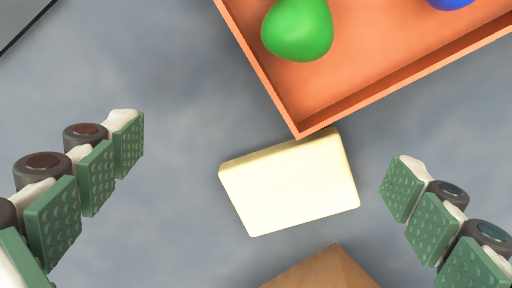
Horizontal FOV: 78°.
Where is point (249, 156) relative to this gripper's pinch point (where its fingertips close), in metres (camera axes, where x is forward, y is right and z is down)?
(0.037, -0.009, 0.003)

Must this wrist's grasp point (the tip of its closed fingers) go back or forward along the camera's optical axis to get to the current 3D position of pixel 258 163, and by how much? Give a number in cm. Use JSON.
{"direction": "forward", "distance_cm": 3.0}

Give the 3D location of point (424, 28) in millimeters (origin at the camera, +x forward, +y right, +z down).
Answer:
(156, 84, -57)

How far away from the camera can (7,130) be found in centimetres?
19.0

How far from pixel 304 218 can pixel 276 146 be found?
0.050 m

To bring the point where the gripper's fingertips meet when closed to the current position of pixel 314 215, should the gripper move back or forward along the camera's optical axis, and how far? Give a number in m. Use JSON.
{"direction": "forward", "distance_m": 0.046}

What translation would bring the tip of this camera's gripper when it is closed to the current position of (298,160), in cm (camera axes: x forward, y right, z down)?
(2.9, 1.9, 0.5)

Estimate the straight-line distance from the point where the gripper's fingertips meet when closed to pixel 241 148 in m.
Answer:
0.044

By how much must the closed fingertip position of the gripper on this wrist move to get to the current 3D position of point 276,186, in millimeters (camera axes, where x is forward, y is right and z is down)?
(37, 7, 21)

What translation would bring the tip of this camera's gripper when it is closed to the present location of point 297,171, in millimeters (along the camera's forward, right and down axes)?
(32, 18, 11)

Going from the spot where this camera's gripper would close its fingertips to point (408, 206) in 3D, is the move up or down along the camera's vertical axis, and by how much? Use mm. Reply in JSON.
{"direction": "down", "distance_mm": 22}

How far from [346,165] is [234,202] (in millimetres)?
70

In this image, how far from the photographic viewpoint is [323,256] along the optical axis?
221 millimetres

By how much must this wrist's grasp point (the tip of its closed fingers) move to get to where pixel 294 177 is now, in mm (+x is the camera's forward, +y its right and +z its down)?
(34, 17, 15)

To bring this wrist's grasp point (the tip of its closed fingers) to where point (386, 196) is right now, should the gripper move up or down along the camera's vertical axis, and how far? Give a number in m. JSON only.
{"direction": "down", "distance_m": 0.020}

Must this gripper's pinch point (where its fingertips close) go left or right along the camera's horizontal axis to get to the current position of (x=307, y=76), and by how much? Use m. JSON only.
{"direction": "right", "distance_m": 0.022}

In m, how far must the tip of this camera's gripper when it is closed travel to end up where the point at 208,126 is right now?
0.051

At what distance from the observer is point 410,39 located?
15.8cm

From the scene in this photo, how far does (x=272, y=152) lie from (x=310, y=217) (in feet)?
0.165

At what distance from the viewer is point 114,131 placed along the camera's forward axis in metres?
0.120
